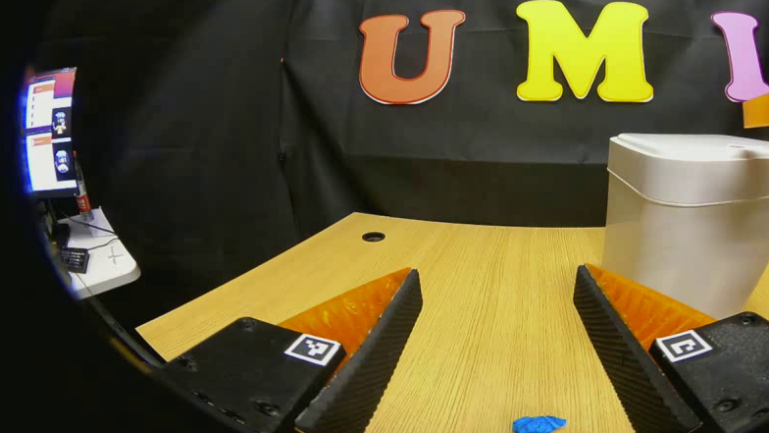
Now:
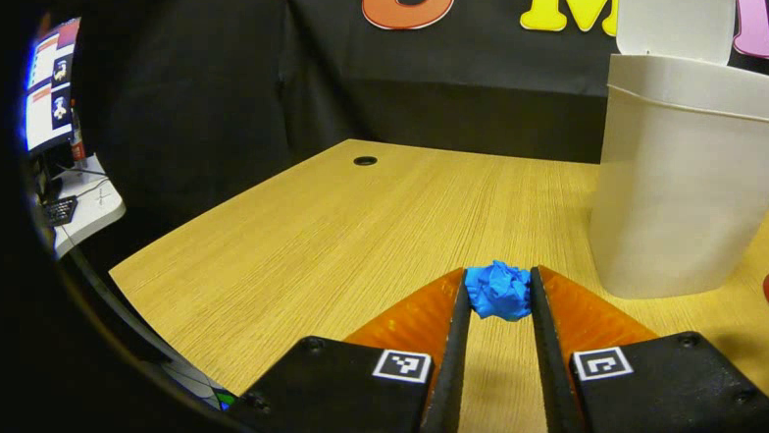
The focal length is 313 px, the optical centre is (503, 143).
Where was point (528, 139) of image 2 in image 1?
[532, 208]
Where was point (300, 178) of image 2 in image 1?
[311, 255]
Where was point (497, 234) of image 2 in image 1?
[510, 307]
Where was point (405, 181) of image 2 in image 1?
[415, 258]
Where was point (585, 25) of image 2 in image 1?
[580, 92]
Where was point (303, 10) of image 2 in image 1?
[302, 80]
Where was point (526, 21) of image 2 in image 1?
[522, 92]
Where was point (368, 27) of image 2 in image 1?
[367, 102]
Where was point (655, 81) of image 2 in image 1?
[653, 177]
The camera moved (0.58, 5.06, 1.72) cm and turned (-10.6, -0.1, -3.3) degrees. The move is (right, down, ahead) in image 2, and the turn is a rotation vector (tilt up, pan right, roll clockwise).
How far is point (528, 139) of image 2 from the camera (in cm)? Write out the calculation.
Same point in image 1: (532, 208)
Lens distortion: too large to triangulate
Depth ≈ 70.7 cm
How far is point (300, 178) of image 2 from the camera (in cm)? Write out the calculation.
Same point in image 1: (311, 255)
Lens distortion: too large to triangulate
Depth ≈ 47.7 cm
